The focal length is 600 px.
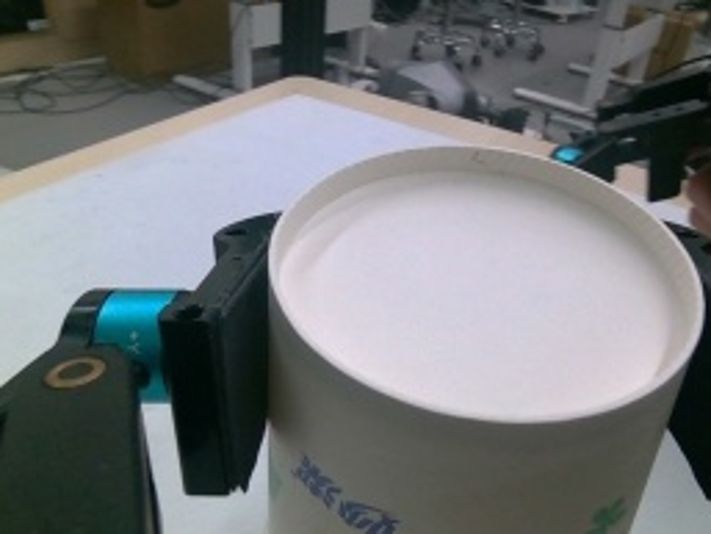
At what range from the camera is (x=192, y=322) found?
3.01 inches

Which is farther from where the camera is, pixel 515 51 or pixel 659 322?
pixel 515 51

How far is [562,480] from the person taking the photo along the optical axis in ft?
0.23

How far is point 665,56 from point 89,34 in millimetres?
2813

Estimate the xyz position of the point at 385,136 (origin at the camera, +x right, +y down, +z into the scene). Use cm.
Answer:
(3.1, -12.6, 57.9)

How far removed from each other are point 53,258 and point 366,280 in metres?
0.34

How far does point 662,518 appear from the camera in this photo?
0.25 m

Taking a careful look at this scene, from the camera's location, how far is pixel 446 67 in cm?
210.6

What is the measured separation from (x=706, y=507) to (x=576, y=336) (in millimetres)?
235

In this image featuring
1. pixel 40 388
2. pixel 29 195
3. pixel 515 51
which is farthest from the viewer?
pixel 515 51

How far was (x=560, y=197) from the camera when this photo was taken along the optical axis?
4.09 inches

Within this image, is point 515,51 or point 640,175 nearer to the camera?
point 640,175

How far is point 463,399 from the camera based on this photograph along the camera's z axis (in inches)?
2.81

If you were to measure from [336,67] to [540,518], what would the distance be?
2734mm

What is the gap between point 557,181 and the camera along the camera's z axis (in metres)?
0.11

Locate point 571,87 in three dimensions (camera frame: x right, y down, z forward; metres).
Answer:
(1.133, -0.942, 3.041)

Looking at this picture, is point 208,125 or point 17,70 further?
point 17,70

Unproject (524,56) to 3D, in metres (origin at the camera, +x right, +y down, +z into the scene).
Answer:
(1.007, -1.251, 3.470)

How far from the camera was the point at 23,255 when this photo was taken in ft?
1.23

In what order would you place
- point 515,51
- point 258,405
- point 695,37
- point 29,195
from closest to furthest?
1. point 258,405
2. point 29,195
3. point 695,37
4. point 515,51

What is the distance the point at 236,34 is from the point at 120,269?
204.6 centimetres

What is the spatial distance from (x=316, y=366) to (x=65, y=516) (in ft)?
0.10

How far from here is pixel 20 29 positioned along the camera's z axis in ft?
8.20
